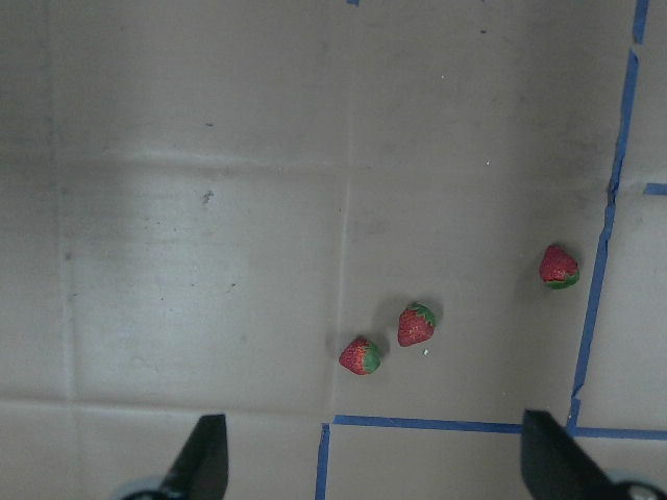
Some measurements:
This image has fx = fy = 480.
Query: Report the point-to-point distance between the spot at (377, 190) and the spot at (159, 29).
a: 13 centimetres
b: 5 centimetres
c: 8 centimetres
d: 22 centimetres
Result: d
Query: Compute the depth of the spot at (273, 130) in camera coordinates.
a: 8 centimetres
b: 24 centimetres
c: 14 centimetres
d: 41 centimetres
Result: d
Query: How much deeper does the spot at (159, 29) sit in the image than the spot at (187, 447)?
a: 27 centimetres
b: 46 centimetres
Result: a
Query: What's the camera depth reading for the spot at (649, 476)?
a: 48 centimetres
b: 68 centimetres
c: 95 centimetres
Result: a
Query: Let me know the depth of the spot at (289, 396).
a: 11 centimetres
b: 23 centimetres
c: 46 centimetres
Result: c
Query: Let me know the depth of the spot at (363, 414).
a: 25 centimetres
b: 47 centimetres
Result: b
Query: Please tell me the depth of the spot at (377, 190) as seen from the camera.
a: 42 centimetres
b: 89 centimetres
c: 186 centimetres
Result: a
Query: Between the spot at (649, 476) and the spot at (289, 396), how far is it?
a: 37 centimetres
b: 121 centimetres
c: 67 centimetres
Result: a
